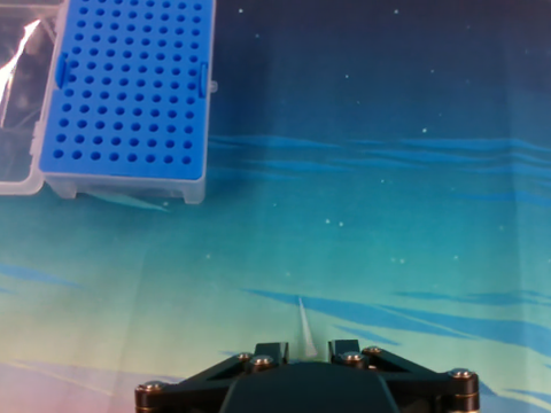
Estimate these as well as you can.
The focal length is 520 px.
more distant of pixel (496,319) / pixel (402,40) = pixel (402,40)
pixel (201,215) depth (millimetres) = 304
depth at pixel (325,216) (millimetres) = 311
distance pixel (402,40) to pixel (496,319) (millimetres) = 200
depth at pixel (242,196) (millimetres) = 311
